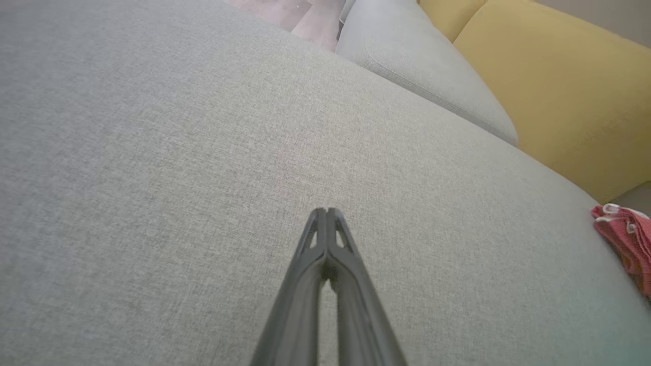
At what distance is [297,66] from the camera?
0.298m

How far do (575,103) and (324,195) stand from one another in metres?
0.870

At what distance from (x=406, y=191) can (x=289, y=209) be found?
115mm

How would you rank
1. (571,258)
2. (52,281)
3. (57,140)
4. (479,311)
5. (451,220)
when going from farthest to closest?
(571,258) → (451,220) → (479,311) → (57,140) → (52,281)

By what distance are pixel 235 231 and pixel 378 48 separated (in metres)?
0.675

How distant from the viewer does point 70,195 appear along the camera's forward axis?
128 mm

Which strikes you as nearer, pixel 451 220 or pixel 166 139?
pixel 166 139

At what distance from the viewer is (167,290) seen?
0.125m

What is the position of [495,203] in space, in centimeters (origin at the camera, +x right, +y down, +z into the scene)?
(19.1, 1.1, 27.6)

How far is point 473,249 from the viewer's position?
220 millimetres

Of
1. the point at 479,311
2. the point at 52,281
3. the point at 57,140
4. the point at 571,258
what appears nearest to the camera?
the point at 52,281

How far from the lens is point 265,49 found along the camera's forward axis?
0.297 m

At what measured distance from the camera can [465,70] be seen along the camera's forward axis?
86.9cm

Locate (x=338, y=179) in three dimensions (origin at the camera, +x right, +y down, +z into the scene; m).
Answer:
(0.011, -0.012, 0.204)

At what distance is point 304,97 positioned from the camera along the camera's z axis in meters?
0.257

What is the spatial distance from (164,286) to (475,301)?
0.215m

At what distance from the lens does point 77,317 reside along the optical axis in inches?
4.20

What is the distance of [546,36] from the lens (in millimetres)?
828

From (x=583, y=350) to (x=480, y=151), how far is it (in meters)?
0.249

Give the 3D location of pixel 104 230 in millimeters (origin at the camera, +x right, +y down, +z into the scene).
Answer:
(-116, 19, 127)

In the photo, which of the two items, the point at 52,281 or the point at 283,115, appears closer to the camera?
the point at 52,281

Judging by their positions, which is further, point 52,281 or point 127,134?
point 127,134

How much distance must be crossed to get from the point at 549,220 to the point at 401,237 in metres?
0.256
